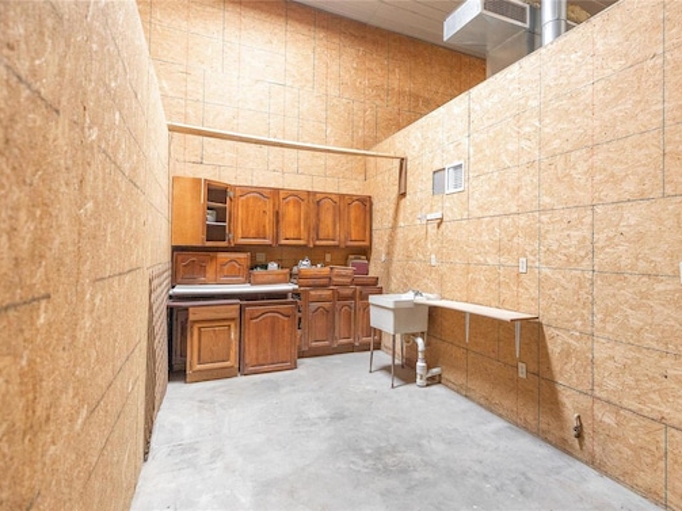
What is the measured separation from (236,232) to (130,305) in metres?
3.00

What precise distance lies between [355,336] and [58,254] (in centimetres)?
430

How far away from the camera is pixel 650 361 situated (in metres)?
1.90

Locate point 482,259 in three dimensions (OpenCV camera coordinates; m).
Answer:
(1.22, 0.03, 3.18)

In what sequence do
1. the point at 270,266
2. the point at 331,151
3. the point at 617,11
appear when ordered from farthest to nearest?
1. the point at 270,266
2. the point at 331,151
3. the point at 617,11

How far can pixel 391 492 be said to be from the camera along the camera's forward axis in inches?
81.3

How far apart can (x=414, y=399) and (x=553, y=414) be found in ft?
3.96

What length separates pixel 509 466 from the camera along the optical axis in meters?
2.25

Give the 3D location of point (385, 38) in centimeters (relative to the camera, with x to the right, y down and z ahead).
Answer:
(70, -330, 577)

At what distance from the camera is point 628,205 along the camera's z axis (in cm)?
202

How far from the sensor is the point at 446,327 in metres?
3.65

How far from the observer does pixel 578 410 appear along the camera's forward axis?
7.53ft

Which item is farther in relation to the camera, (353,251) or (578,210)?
(353,251)

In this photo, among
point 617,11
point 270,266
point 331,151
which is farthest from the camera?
point 270,266

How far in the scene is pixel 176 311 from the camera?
4112mm

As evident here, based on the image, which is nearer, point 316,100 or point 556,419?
point 556,419

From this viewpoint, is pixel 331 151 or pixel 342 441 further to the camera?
pixel 331 151

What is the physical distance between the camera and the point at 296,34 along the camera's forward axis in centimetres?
534

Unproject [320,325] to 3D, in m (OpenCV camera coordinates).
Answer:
(-0.23, 0.87, 4.77)

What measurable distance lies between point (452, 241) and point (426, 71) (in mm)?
3768

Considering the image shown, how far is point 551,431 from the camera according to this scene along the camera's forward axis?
2.48 metres

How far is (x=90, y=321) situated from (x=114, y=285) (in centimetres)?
31

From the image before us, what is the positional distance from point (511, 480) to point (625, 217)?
64.7 inches
